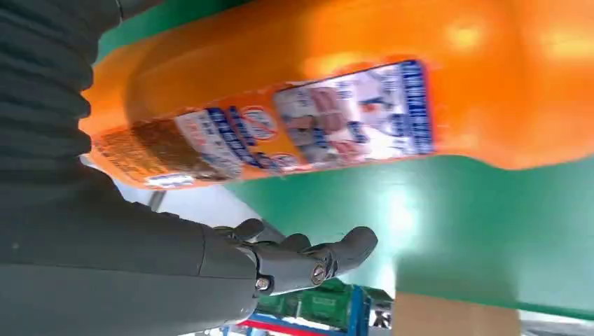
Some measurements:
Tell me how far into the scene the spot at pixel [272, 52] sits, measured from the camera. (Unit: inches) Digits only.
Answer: 4.0
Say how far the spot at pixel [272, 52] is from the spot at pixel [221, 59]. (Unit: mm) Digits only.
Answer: 21
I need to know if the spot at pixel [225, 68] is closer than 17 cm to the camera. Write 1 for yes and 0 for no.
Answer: 1
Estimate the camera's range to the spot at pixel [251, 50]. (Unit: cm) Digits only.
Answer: 10.6
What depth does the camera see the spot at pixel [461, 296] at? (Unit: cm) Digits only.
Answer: 56.9
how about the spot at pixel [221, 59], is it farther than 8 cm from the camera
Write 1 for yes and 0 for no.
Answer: 1
